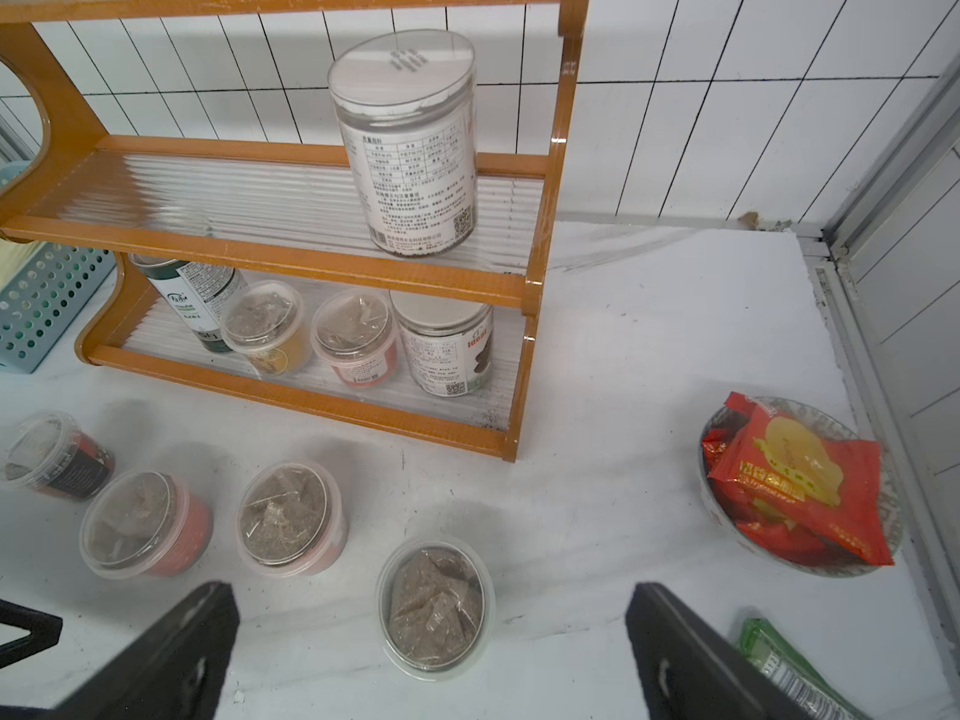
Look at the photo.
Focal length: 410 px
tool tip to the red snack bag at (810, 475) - 12.2 inches
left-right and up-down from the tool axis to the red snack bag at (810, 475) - right by 9.9 inches, down by 3.7 inches
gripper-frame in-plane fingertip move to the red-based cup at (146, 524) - left by 8.6 inches, down by 5.9 inches
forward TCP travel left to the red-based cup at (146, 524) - 6.6 inches
